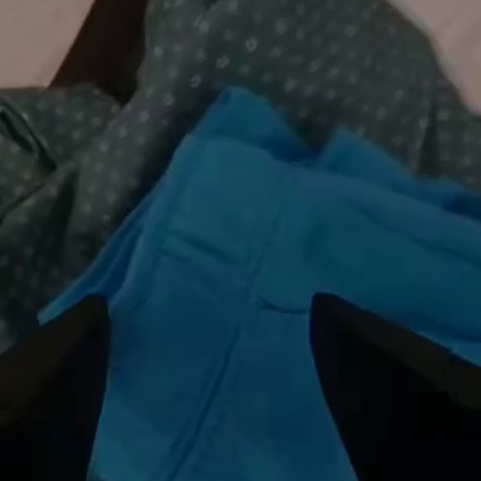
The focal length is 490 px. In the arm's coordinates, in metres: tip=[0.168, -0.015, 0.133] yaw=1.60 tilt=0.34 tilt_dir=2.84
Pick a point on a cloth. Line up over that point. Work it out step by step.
Cloth: pixel (268, 224)
Spot straight below the gripper: (198, 296)
Gap right in the picture ≈ 0.021 m
Gap up in the picture ≈ 0.020 m
Picture right, in the arm's axes = (cos(yaw), sin(yaw)) = (cos(1.60), sin(1.60)) = (-0.029, 1.000)
Picture up, in the arm's axes = (-sin(yaw), cos(yaw)) = (-1.000, -0.029)
Move = gap right × picture right + gap up × picture up = 0.021 × (-0.029, 1.000) + 0.020 × (-1.000, -0.029) = (-0.021, 0.020) m
New position = tip + move = (0.168, -0.015) + (-0.021, 0.020) = (0.147, 0.005) m
Length of the move = √((-0.021)² + 0.020²) = 0.029 m
Lined up to begin with (within 0.02 m)? 0.029 ≥ 0.02, so no
